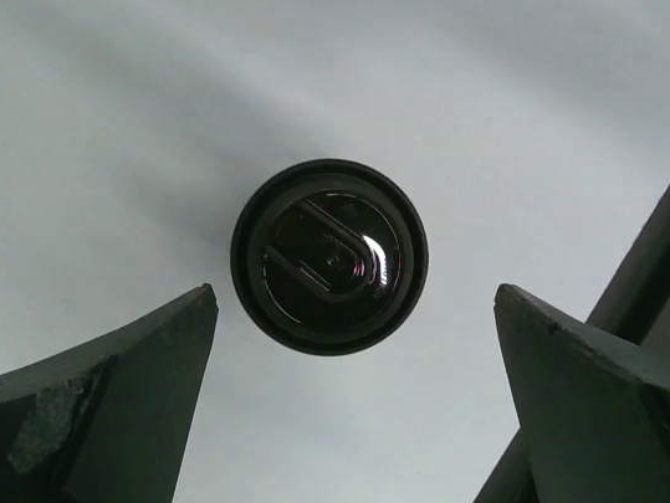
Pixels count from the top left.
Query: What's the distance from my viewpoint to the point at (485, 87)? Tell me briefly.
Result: 30.9 centimetres from the camera.
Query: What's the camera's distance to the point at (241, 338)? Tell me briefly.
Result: Maybe 31.4 centimetres.
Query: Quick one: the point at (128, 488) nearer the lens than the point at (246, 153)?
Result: yes
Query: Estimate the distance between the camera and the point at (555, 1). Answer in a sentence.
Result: It's 30.7 centimetres away.
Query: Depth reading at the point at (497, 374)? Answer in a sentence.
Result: It's about 32.5 centimetres away.
